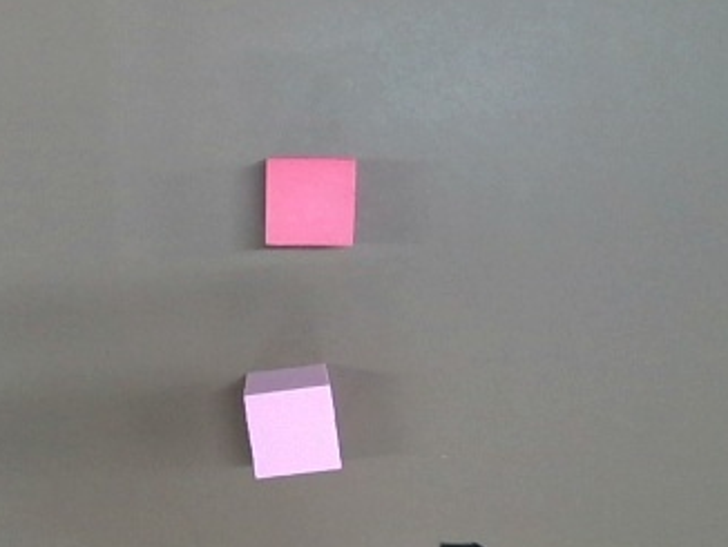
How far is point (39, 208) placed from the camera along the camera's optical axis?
2.040 feet

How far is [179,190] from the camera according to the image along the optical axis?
0.629 metres

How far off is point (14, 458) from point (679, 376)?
0.507 meters

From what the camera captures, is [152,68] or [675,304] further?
[675,304]

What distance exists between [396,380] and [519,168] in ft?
0.591

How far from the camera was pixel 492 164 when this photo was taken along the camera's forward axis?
0.645m

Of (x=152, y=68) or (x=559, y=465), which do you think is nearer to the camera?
(x=152, y=68)

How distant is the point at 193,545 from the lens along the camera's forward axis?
2.184ft

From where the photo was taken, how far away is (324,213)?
58.0 cm

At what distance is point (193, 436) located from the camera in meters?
0.654

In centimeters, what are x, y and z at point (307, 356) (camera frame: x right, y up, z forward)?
(-4.4, -6.2, 65.3)

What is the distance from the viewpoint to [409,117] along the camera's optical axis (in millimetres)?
635

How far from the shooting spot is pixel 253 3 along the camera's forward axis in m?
0.615

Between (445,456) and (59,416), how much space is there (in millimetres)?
296

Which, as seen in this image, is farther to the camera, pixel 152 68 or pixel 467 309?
pixel 467 309

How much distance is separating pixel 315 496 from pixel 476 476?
0.122 metres

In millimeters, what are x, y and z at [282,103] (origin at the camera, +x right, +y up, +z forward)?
(-60, 124, 626)

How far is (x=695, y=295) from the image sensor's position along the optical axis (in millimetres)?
669

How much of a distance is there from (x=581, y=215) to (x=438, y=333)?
0.441 feet

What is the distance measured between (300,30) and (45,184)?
22.0 centimetres

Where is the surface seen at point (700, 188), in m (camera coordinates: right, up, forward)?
(0.239, 0.062, 0.658)
